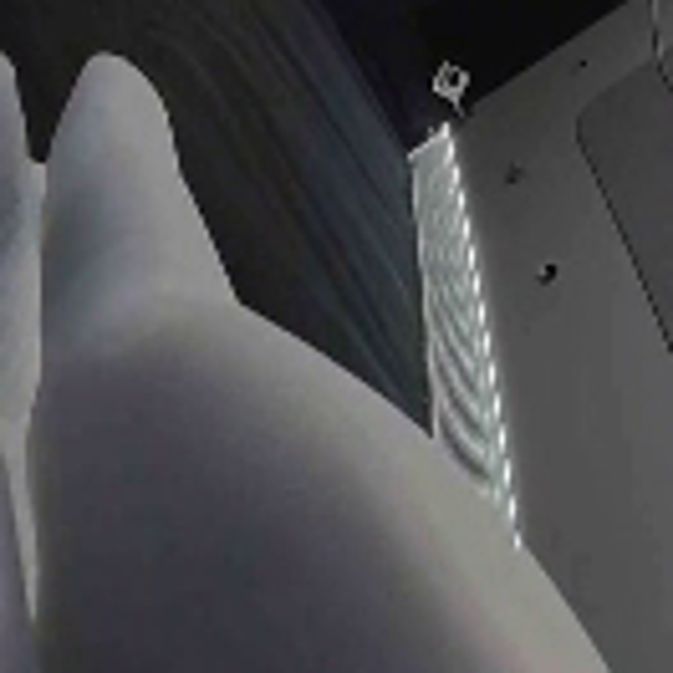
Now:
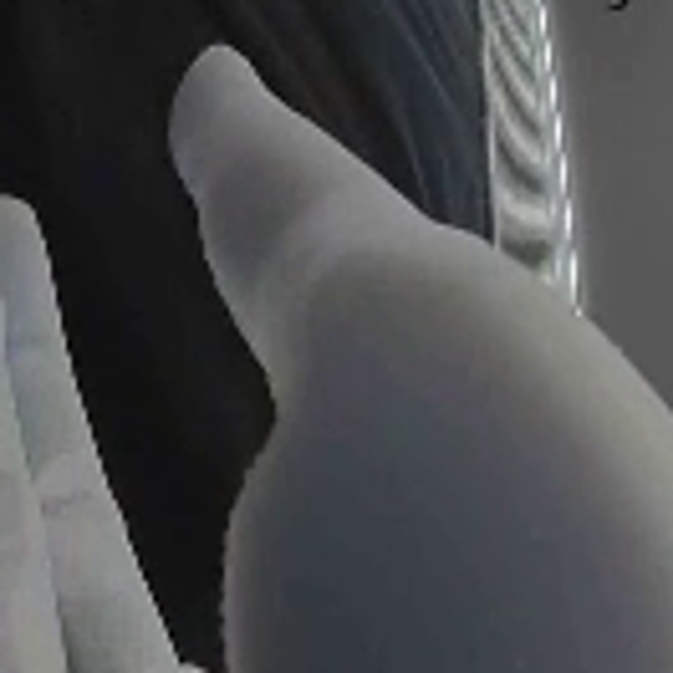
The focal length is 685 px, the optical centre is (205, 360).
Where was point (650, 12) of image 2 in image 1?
[576, 283]
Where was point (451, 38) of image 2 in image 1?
[390, 328]
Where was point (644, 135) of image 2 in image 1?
[575, 403]
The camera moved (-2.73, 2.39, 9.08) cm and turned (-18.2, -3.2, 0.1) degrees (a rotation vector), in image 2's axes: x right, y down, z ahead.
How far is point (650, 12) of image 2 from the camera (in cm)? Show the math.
Same point in image 1: (576, 283)
Lens distortion: too large to triangulate
Depth ≈ 169.3 cm
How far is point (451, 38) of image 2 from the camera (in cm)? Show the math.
Same point in image 1: (390, 328)
Lens distortion: too large to triangulate
Depth ≈ 183.6 cm
